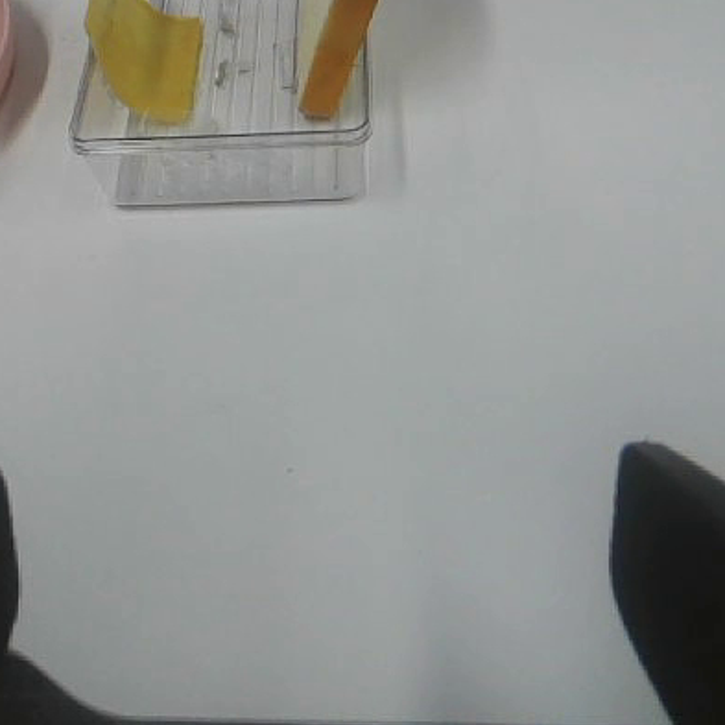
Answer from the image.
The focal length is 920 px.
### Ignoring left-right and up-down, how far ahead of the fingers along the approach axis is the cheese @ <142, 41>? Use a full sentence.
Only counting the approach direction, the cheese @ <142, 41> is forward of the fingertip plane by 39.9 cm.

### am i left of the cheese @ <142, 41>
no

